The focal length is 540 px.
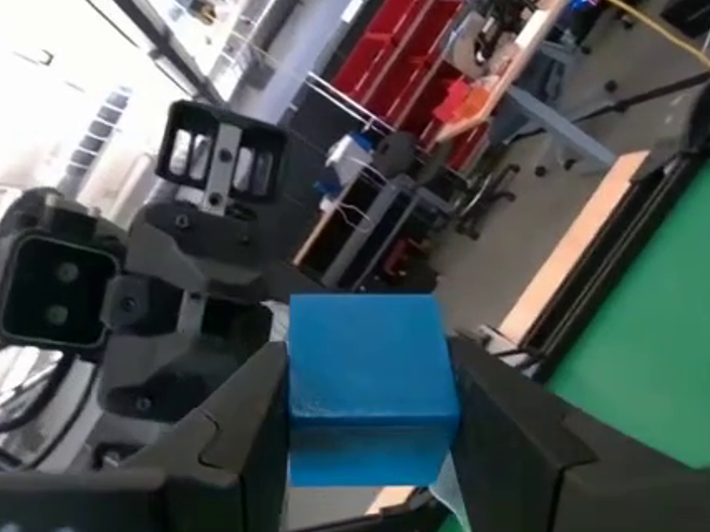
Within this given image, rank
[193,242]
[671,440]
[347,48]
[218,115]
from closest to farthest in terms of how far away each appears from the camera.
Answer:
[193,242]
[218,115]
[671,440]
[347,48]

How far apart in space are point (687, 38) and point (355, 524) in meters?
3.091

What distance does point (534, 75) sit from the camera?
3157mm

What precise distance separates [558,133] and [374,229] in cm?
167.4

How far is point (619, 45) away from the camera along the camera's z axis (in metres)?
3.603

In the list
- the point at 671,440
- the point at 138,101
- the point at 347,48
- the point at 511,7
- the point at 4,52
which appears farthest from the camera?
the point at 347,48

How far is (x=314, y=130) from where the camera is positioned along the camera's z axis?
421.5 cm

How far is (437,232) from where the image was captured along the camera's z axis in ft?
13.628

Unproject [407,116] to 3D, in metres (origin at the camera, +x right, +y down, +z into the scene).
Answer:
(0.367, -1.087, 3.951)

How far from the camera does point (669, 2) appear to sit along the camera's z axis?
278.8 centimetres

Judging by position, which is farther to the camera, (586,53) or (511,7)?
(586,53)

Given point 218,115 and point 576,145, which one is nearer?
point 218,115

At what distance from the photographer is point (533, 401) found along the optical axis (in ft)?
0.256

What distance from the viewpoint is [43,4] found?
2761 mm

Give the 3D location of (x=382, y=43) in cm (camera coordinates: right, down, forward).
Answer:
(18.8, -162.7, 394.9)

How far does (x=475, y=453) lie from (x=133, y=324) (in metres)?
0.170

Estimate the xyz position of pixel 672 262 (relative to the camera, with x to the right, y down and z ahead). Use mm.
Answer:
(306, -3, 545)

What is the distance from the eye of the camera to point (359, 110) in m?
4.094

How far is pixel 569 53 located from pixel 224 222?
11.798ft

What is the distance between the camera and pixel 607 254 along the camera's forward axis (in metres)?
0.626

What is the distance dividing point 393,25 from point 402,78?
38.8cm

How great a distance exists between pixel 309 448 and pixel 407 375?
2.2cm

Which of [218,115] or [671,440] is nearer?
[218,115]
